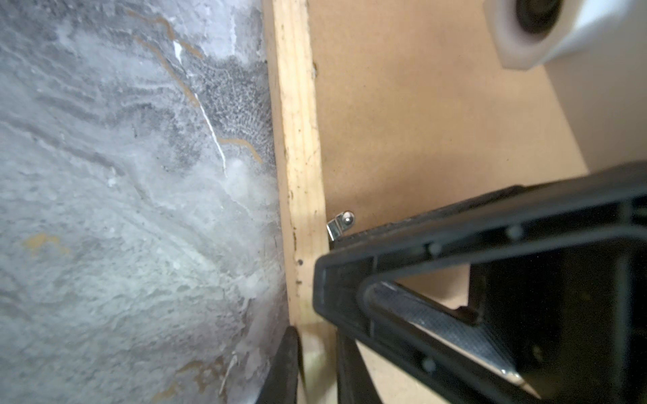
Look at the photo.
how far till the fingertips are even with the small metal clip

Roughly 2.9 cm.

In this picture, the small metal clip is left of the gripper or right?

Right.

